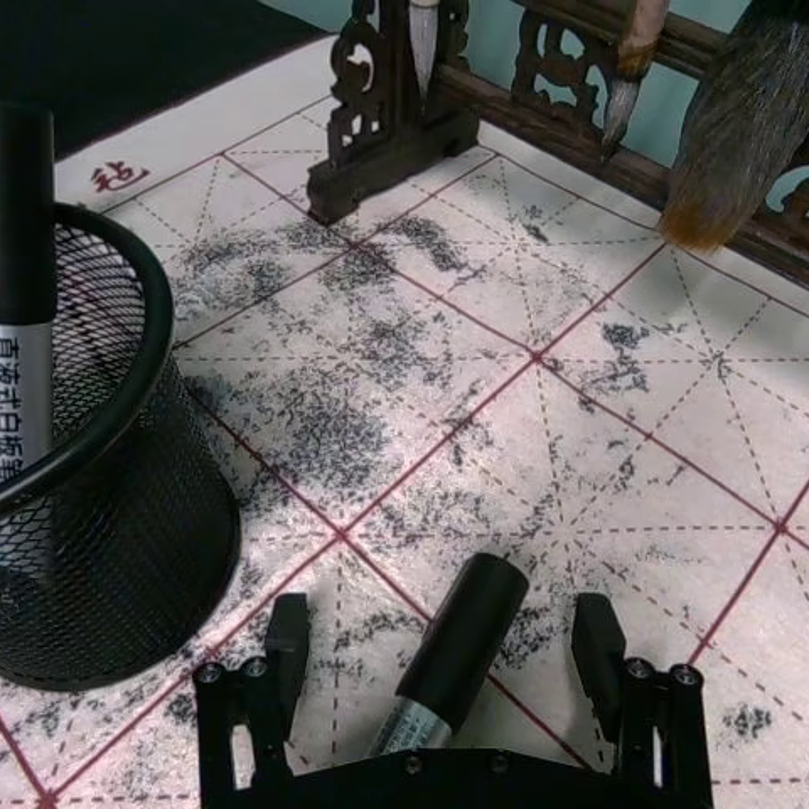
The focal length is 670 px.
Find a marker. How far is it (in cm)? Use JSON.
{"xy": [447, 663], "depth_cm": 17.0}
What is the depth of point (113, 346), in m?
0.187
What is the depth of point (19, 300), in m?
0.142
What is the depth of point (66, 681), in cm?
17.2
